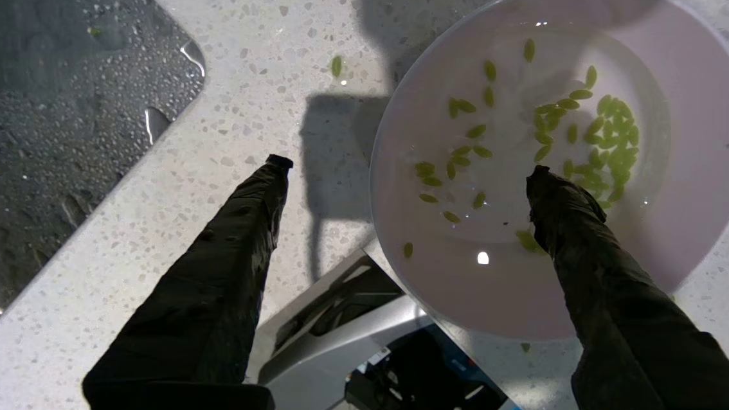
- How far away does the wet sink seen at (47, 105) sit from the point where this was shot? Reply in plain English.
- About 40.8 cm.
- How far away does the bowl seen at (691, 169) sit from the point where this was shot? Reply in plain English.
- About 14.1 cm.
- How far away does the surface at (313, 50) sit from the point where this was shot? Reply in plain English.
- About 16.6 cm.
